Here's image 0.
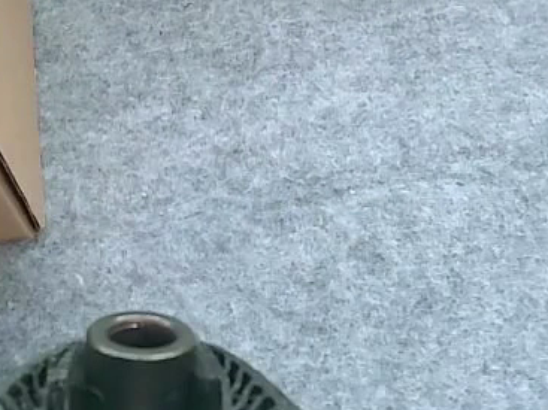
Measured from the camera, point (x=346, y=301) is 20 cm away.
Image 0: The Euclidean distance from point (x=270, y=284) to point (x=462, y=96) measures 10 cm.
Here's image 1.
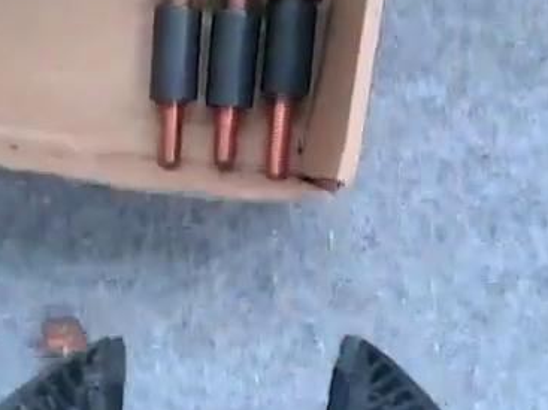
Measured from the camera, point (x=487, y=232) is 27 cm away.
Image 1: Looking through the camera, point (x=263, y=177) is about 25 cm away.
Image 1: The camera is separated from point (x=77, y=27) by 26 cm.
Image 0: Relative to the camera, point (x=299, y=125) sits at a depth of 23 cm.
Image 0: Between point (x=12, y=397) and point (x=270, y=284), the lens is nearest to point (x=12, y=397).
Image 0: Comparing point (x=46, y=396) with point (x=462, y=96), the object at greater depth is point (x=462, y=96).
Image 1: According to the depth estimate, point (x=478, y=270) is 27 cm from the camera.
